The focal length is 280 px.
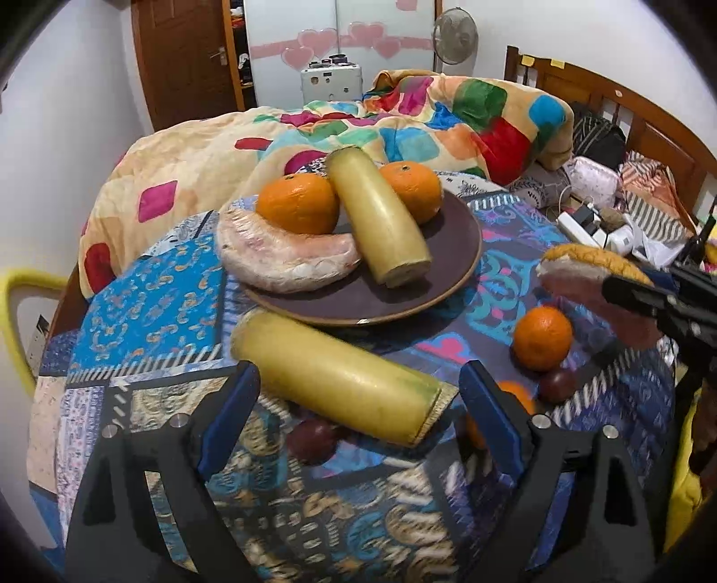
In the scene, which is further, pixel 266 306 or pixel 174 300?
pixel 174 300

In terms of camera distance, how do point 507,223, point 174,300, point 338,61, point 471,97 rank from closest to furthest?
point 174,300 < point 507,223 < point 471,97 < point 338,61

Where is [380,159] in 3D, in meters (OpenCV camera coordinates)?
(0.038, -0.234, 0.459)

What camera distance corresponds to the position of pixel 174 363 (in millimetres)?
152

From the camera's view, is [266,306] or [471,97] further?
[471,97]

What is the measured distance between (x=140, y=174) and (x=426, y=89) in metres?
0.780

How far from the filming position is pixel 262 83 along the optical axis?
4.568ft

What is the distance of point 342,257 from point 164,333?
0.484 ft

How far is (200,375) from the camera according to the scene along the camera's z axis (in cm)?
14.7

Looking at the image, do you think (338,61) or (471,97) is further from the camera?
(338,61)

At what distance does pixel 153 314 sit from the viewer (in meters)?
0.183

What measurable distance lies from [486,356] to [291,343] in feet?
0.356

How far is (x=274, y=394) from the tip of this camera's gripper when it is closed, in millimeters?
51

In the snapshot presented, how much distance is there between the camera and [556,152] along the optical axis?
1.701ft

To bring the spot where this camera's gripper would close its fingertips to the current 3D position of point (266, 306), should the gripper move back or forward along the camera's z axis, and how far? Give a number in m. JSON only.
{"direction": "forward", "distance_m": 0.024}

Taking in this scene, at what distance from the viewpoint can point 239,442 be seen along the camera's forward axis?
11.9cm

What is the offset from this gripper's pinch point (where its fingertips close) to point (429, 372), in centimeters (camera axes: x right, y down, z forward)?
(3.8, 1.1, 1.1)

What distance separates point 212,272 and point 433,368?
0.619 ft

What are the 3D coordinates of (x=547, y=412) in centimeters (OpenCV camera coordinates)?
(10.5, 6.9, 11.6)

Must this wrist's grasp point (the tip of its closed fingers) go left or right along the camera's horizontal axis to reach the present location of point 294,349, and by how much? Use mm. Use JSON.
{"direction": "left", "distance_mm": 30}

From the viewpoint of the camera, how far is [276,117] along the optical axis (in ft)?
2.320

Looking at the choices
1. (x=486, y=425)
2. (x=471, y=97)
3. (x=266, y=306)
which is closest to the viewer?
(x=486, y=425)

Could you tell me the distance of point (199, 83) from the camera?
5.089 feet

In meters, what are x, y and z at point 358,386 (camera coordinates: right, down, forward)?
(0.000, 0.040, 0.110)

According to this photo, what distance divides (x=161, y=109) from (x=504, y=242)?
279.6 centimetres

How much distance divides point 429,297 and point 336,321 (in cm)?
5.3

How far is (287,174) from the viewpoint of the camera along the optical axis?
1.259 ft
